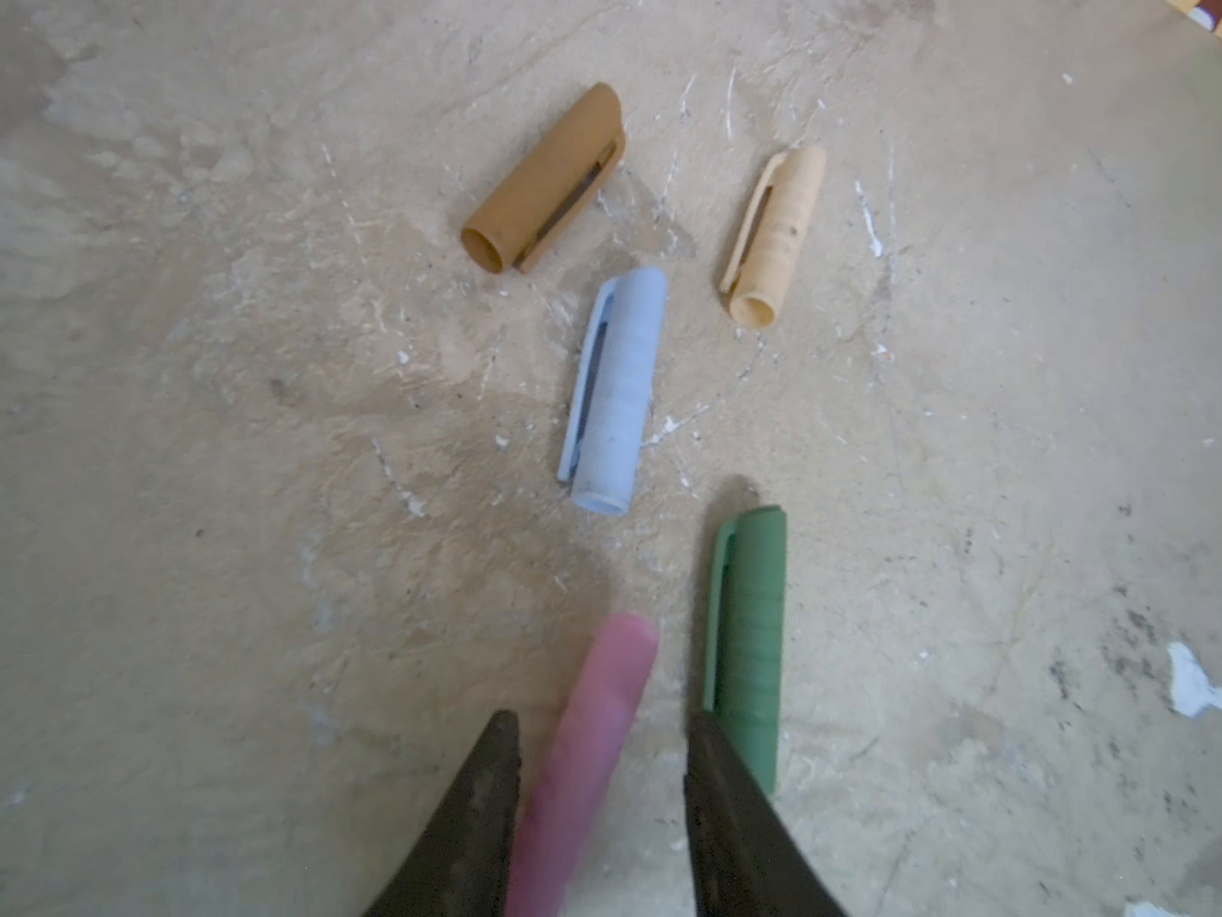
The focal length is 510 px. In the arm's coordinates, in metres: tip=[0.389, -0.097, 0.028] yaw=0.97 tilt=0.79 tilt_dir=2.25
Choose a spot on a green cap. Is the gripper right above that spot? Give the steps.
Green cap: pixel (745, 590)
Spot straight below the gripper: (594, 747)
Error right in the image: about 0.037 m
Error up in the image: about 0.026 m
Image right, in the arm's axes = (cos(yaw), sin(yaw)) = (cos(0.97), sin(0.97)) = (0.565, 0.825)
Image up, in the arm's axes = (-sin(yaw), cos(yaw)) = (-0.825, 0.565)
Move = error right * image right + error up * image up = 0.037 * (0.565, 0.825) + 0.026 * (-0.825, 0.565) = (-0.001, 0.045) m
Goal = tip + move = (0.389, -0.097) + (-0.001, 0.045) = (0.388, -0.052) m
Length of the move = sqrt((-0.001)^2 + 0.045^2) = 0.045 m
Lined up (within 0.02 m)? 0.045 >= 0.02, so no
